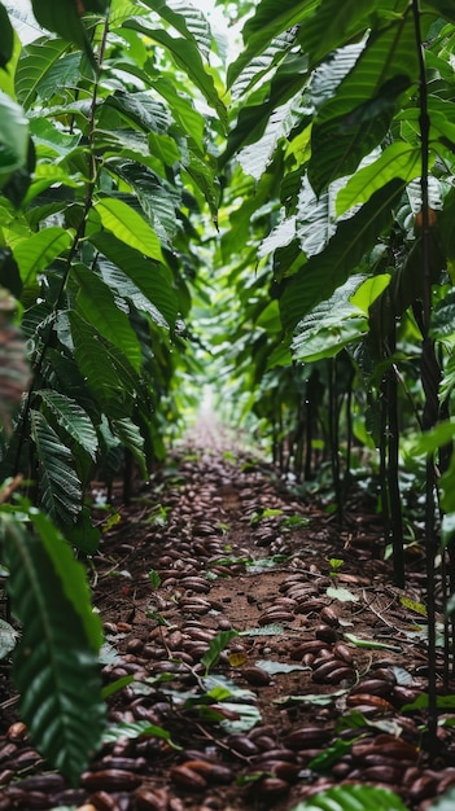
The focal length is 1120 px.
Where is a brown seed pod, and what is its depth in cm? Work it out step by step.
Pixel: (110, 780)
Opposite edges: (81, 780), (141, 780)
Apparent size = 141 − 81 = 60 px
Actual size ≈ 14.0 cm
Distance = focal length × actual size ÷ apparent size = 1120 × 14.0 ÷ 60 = 261.3 cm
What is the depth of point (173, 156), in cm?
358.7
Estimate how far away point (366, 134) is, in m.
2.806
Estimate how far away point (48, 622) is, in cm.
226.7
